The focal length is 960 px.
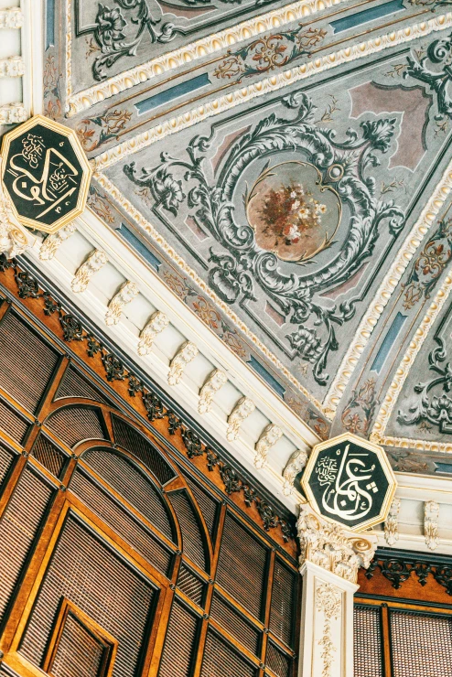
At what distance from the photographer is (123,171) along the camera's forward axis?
9166mm

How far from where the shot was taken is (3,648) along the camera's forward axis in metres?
6.11

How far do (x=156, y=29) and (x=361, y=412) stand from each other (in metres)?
4.45

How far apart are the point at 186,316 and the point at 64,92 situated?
235 centimetres

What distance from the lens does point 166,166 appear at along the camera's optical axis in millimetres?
9323

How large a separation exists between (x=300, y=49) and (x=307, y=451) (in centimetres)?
397

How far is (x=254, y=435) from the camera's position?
9498 millimetres

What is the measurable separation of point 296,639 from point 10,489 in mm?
3116

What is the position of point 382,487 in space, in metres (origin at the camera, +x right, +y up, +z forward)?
(1.59, -1.51, 9.75)

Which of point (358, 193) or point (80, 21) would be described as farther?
point (358, 193)

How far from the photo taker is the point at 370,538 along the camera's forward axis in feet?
30.8

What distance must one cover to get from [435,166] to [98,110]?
3588 millimetres

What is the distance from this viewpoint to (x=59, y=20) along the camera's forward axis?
832 centimetres

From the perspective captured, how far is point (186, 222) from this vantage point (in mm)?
9525

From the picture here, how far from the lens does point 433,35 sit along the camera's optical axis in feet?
31.1

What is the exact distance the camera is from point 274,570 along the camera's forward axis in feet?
28.9

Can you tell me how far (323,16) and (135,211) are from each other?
2.57 metres

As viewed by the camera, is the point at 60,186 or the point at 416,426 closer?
the point at 60,186

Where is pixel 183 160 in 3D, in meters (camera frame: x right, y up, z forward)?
(-0.42, 1.74, 9.39)

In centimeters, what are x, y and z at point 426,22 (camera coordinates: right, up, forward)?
(196, 308, 935)
